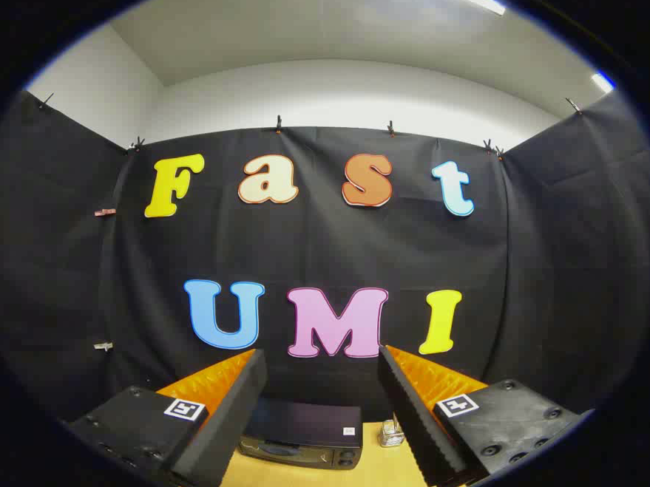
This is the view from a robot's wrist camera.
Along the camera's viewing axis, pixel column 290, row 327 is 778mm out.
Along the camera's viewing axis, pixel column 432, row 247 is 818mm out.
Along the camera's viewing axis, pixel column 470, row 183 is 862mm out.
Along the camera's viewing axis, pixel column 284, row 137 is 910mm out.
